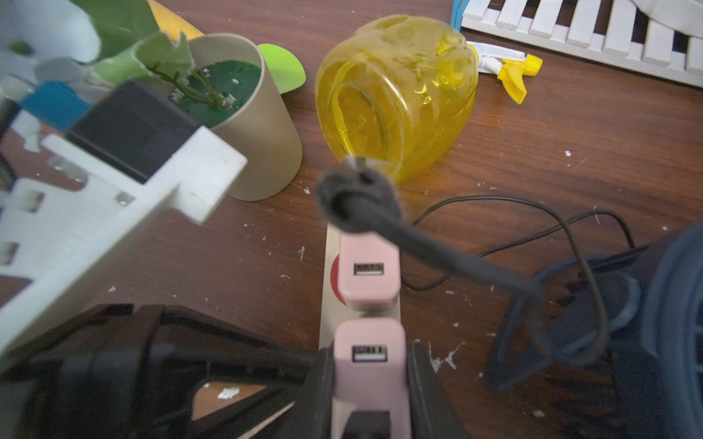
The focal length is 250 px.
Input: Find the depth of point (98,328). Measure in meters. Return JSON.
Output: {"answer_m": 0.077}
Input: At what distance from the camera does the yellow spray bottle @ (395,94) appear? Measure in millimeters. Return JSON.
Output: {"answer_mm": 119}
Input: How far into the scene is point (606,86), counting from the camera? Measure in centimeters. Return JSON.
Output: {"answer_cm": 20.9}
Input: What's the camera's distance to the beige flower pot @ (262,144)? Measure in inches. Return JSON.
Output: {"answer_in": 6.5}
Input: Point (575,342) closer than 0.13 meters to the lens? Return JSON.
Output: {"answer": true}
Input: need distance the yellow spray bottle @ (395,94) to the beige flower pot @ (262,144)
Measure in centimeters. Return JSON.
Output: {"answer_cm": 9.5}
